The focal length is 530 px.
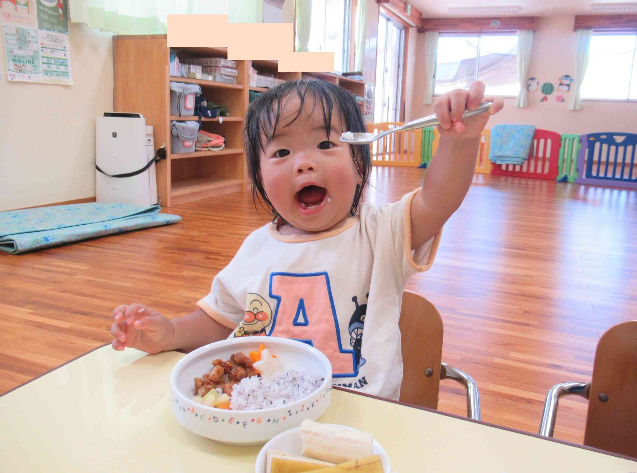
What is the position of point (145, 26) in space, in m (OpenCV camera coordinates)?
(-1.15, -1.40, 3.52)

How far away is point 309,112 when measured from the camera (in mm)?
661

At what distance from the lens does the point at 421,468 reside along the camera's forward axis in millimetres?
355

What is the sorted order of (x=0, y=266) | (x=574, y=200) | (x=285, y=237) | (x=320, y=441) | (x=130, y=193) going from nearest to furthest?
(x=320, y=441) < (x=285, y=237) < (x=0, y=266) < (x=130, y=193) < (x=574, y=200)

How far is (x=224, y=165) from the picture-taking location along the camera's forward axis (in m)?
4.51

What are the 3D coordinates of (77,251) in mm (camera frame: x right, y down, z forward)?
(-1075, 67, 2352)

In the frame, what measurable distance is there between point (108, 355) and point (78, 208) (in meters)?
2.77

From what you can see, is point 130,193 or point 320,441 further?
point 130,193

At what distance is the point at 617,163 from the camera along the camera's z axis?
8.27 metres

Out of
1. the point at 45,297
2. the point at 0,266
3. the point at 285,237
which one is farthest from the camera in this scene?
the point at 0,266

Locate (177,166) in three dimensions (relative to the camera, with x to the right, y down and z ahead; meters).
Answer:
(-1.14, -0.57, 4.27)

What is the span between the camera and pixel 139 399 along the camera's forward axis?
17.6 inches

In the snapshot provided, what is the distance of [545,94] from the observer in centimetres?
877

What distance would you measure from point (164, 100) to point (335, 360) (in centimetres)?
306

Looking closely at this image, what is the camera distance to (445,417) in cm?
41

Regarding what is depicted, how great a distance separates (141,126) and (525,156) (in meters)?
4.53

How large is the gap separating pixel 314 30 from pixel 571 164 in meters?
3.26

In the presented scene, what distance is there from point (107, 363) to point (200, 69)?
11.7 feet

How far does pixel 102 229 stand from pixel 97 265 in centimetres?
53

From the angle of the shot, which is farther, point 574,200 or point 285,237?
point 574,200

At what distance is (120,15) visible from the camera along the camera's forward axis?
338cm

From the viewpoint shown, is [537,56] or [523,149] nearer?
[523,149]

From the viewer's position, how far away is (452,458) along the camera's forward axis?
365 mm
